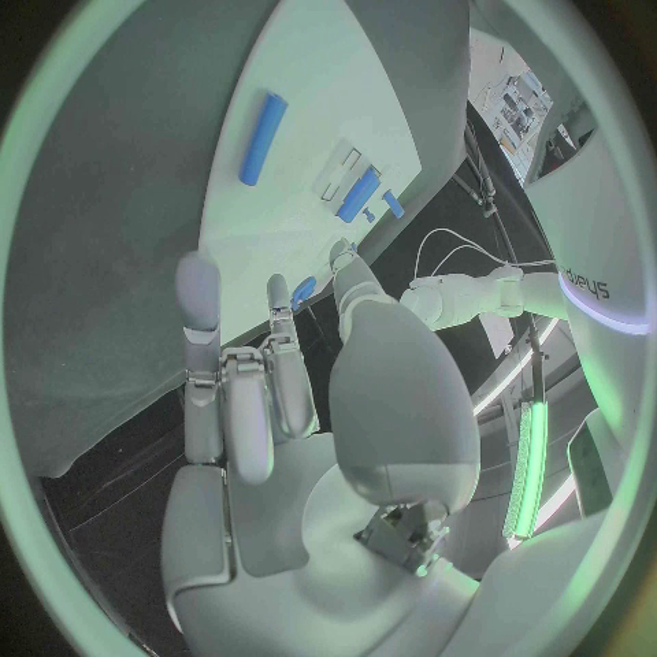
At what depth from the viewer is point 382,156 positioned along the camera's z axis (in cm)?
19.4

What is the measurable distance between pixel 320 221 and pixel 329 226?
0.094ft

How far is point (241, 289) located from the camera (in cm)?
23.1

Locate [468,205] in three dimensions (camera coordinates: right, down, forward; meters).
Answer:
(0.598, -0.396, 0.545)

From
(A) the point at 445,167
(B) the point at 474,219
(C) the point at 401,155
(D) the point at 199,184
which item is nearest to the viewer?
(D) the point at 199,184

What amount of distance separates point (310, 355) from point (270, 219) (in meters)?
0.989

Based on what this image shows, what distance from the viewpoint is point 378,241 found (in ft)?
1.881

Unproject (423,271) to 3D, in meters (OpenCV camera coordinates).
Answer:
(0.455, -0.200, 0.736)

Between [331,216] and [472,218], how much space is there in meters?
0.713

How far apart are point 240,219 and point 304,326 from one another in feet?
3.352

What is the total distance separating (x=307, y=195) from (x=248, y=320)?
0.737 ft

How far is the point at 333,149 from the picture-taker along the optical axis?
0.471 ft

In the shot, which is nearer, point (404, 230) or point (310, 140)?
point (310, 140)

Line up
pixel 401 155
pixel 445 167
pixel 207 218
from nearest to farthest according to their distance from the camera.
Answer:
pixel 207 218, pixel 401 155, pixel 445 167

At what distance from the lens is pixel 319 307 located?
122.3cm

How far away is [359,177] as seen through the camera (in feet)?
0.581

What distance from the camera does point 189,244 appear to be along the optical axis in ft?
0.407

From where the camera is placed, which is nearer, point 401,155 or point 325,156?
point 325,156

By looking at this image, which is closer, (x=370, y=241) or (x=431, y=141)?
(x=431, y=141)

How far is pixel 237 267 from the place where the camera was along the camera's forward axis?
0.190 m

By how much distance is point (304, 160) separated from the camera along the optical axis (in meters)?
0.136

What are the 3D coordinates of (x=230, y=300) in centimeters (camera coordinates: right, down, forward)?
(-12.3, -2.9, 23.0)

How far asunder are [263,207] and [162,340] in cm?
17.9
